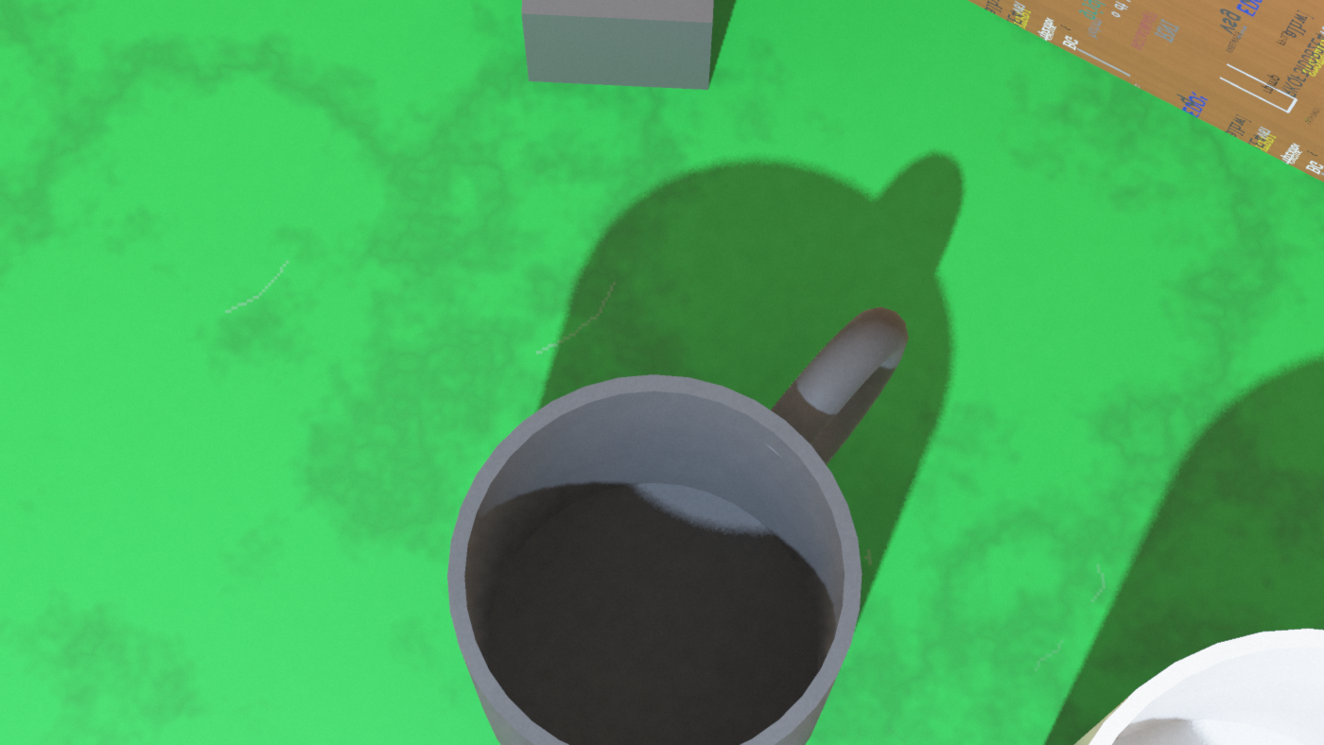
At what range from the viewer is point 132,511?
57.8 cm

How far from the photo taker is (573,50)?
0.583m

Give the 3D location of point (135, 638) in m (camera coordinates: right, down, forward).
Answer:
(-0.105, 0.053, 0.571)

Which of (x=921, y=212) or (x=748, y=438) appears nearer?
(x=748, y=438)

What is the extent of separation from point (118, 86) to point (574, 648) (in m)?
0.154

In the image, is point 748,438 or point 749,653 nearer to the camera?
point 748,438

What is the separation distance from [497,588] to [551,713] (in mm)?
27

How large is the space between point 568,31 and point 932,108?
82mm

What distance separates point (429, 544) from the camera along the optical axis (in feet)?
1.892

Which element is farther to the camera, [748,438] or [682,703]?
[682,703]

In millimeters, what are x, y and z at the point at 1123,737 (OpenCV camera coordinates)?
(91, 72, 563)

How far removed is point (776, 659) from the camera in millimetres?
567

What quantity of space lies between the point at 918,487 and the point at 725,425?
7.6 cm

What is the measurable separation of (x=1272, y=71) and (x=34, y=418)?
0.259 metres

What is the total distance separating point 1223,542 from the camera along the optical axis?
1.895 feet

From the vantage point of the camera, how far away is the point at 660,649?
22.34 inches

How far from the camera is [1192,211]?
59.6 cm

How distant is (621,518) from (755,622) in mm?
34

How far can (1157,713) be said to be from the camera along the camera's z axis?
0.538m

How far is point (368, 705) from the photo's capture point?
56.8cm

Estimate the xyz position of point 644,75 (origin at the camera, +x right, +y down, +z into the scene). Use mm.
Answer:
(-4, -62, 595)
